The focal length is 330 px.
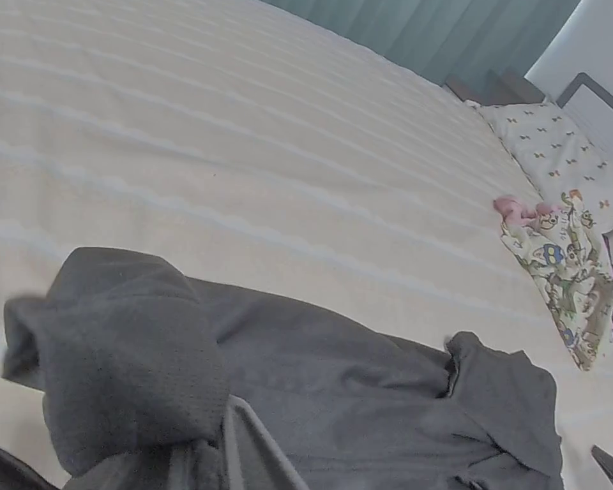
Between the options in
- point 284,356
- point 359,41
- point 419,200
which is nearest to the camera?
point 284,356

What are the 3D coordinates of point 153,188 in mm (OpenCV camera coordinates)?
(-127, -48, 255)

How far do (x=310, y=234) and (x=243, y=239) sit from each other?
7.5cm

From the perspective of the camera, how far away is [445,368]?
296 mm

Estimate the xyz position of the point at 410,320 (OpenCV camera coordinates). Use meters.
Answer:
(0.103, 0.072, 0.328)

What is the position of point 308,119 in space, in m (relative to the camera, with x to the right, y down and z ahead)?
(0.008, -0.183, 0.478)

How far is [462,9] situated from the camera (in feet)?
4.302

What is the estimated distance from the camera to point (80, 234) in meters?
0.195

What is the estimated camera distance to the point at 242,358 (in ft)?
0.637

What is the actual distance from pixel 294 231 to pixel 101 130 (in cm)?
21.0

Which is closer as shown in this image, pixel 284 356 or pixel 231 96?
pixel 284 356

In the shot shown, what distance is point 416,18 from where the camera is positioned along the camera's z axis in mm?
1335

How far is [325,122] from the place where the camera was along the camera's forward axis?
19.69 inches

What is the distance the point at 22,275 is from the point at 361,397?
242 millimetres

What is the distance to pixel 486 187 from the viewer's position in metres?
0.732

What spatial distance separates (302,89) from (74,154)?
0.421m

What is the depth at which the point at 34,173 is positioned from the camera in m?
0.198

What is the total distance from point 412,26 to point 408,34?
0.042m

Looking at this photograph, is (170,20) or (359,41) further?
(359,41)

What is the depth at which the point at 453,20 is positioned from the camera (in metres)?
1.350

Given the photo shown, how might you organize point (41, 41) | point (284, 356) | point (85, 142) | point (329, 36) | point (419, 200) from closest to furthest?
point (284, 356), point (85, 142), point (41, 41), point (419, 200), point (329, 36)

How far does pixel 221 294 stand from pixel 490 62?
193.3 centimetres

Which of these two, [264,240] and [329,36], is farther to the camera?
[329,36]
